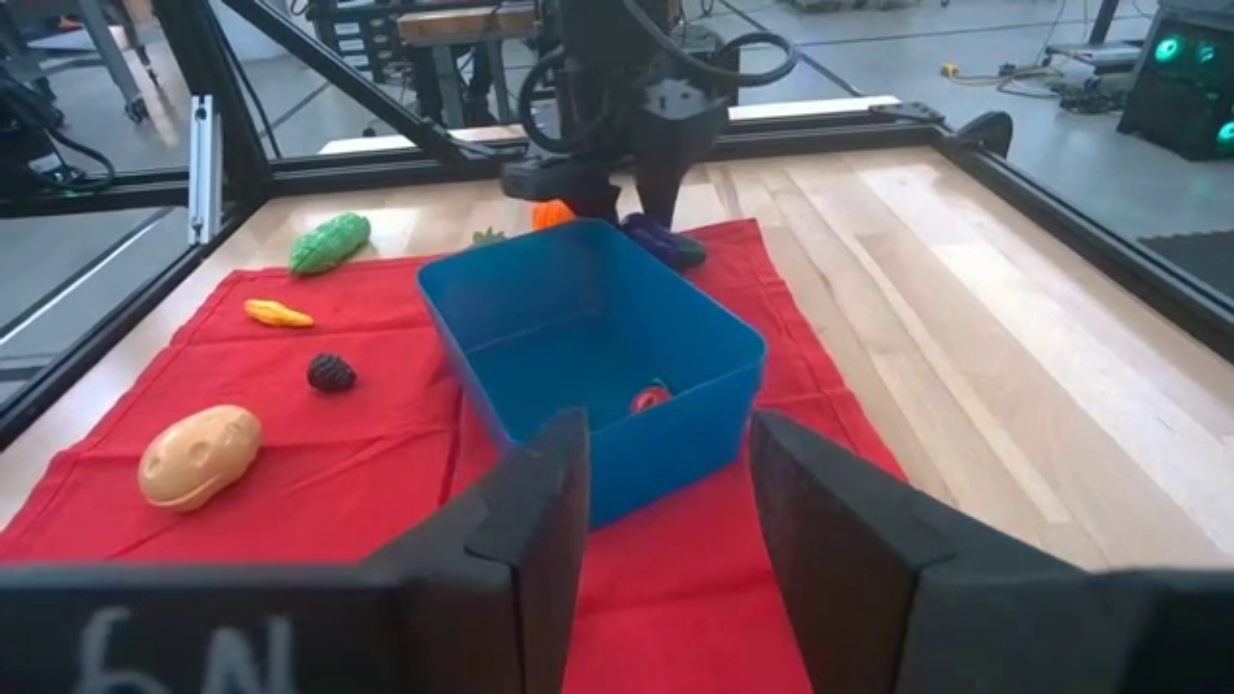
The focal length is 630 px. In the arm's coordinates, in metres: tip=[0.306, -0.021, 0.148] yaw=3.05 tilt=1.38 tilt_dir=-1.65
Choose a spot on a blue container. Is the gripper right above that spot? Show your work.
Blue container: at (571, 320)
Spot straight below the gripper: below the image
Offset right in the image ≈ -0.050 m
Offset up in the image ≈ 0.298 m
Image right, in the arm's axes = (cos(yaw), sin(yaw)) = (cos(3.05), sin(3.05)) = (-0.996, 0.091)
Image up, in the arm's axes = (-sin(yaw), cos(yaw)) = (-0.091, -0.996)
Move = offset right × image right + offset up × image up = -0.050 × (-0.996, 0.091) + 0.298 × (-0.091, -0.996) = (0.023, -0.301) m
Target = tip + move = (0.306, -0.021) + (0.023, -0.301) = (0.329, -0.322) m
Distance to move = √(0.023² + (-0.301)²) = 0.302 m
Lined up (within 0.02 m)? 0.302 ≥ 0.02, so no
